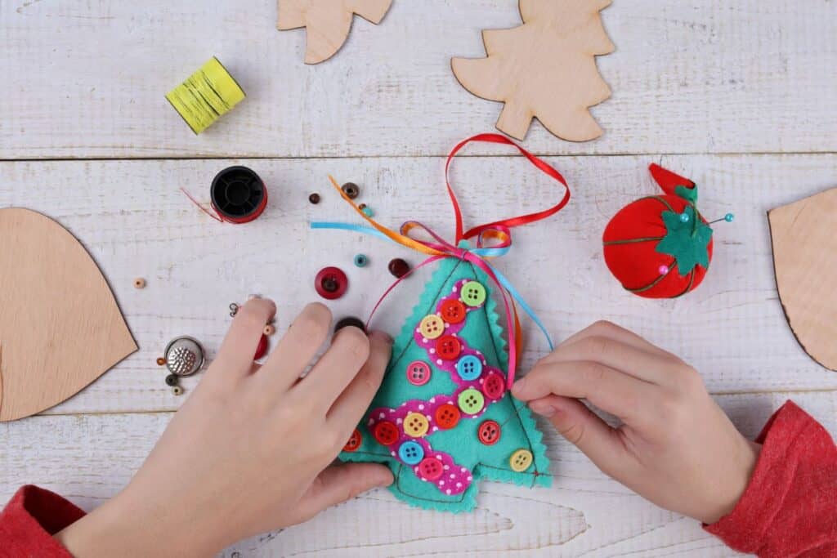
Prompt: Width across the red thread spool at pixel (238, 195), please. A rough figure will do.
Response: approx. 3 centimeters

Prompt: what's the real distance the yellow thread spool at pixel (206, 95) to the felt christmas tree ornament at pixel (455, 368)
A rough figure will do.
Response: approx. 21 centimeters

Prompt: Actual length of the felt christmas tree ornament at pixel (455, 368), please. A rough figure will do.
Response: approx. 21 centimeters

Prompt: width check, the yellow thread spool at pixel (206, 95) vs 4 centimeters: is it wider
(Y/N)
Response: N

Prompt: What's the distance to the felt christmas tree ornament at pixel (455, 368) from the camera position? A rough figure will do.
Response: approx. 56 centimeters

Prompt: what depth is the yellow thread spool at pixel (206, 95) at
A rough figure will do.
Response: approx. 57 centimeters

